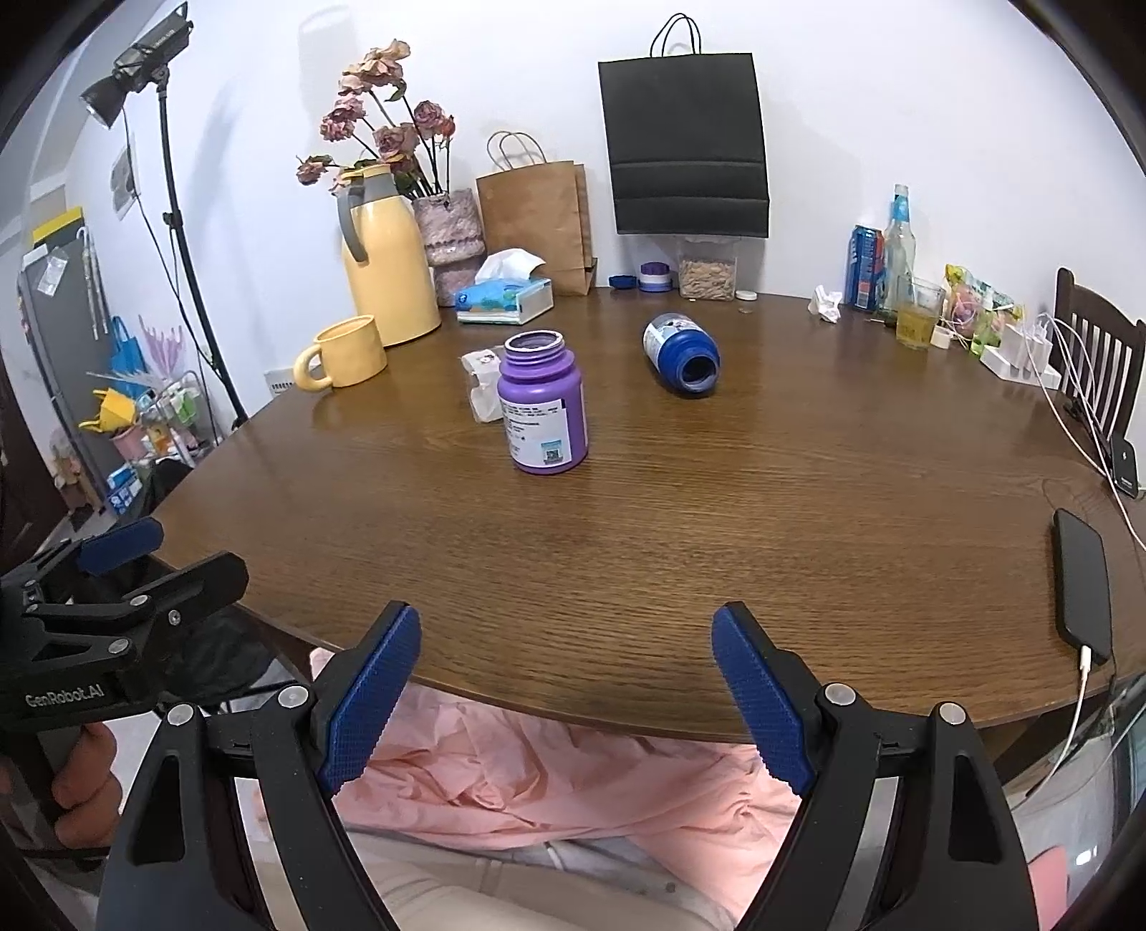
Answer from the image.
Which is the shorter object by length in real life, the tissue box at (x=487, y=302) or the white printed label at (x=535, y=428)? the white printed label
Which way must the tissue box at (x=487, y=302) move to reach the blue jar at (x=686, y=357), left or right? right
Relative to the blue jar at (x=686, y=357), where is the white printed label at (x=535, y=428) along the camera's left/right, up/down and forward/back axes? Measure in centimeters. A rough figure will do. left: 13 cm, down: 8 cm, back: 7 cm
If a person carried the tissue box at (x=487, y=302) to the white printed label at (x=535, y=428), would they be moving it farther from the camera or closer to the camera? closer
